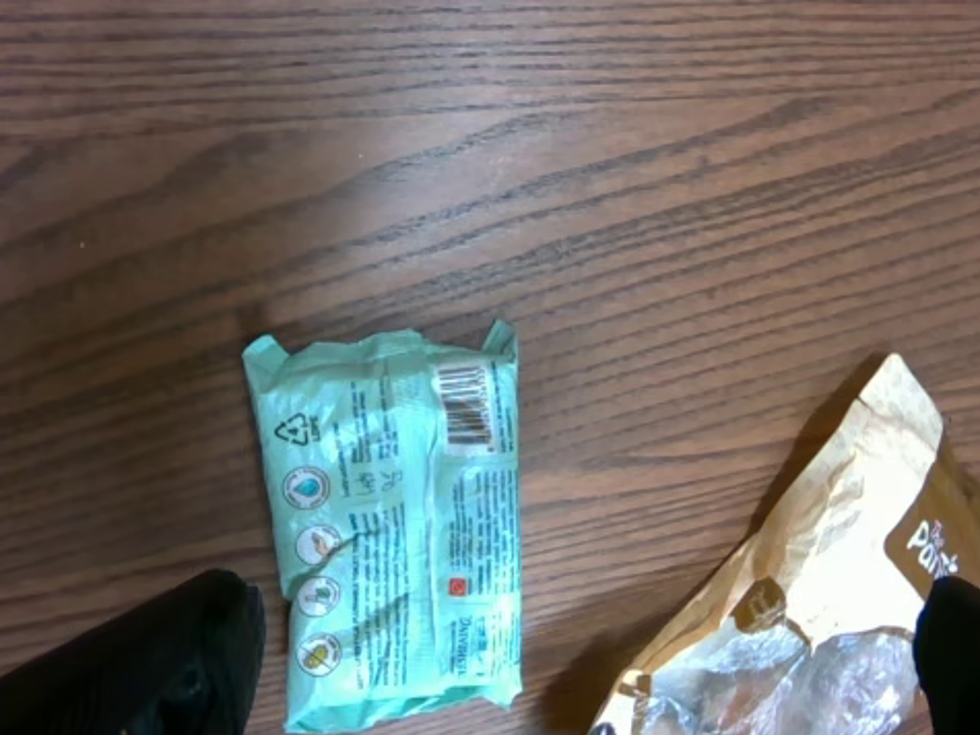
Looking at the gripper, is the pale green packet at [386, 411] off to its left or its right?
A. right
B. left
B.
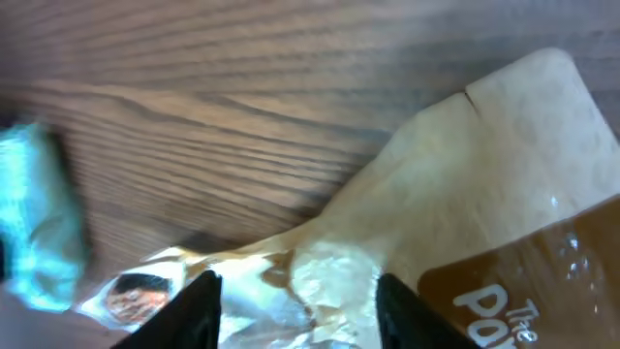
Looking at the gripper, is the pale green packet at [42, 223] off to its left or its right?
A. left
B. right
A.
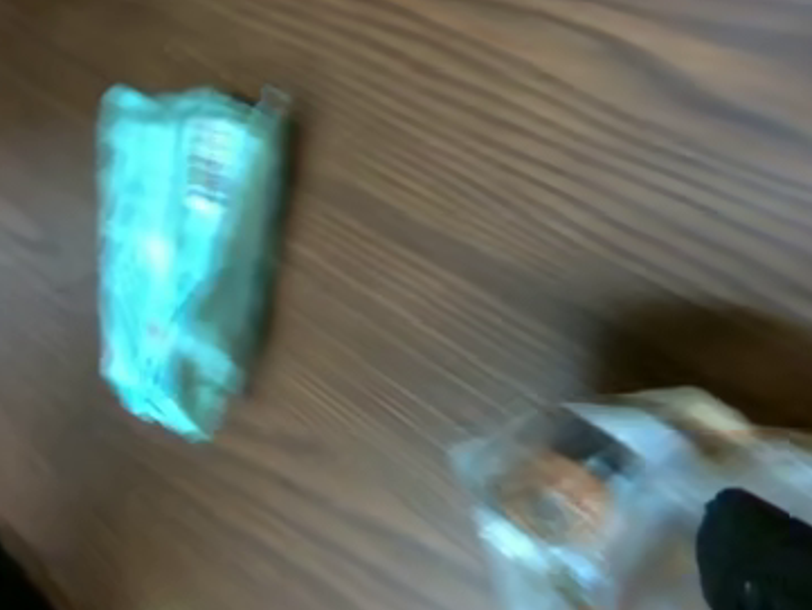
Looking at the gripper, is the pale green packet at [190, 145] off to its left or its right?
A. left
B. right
A.
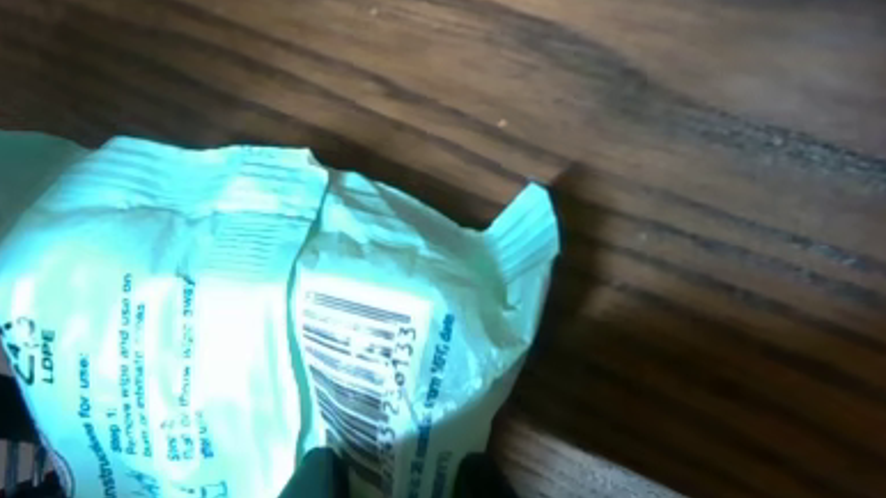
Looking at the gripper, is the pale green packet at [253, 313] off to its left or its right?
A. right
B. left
B.
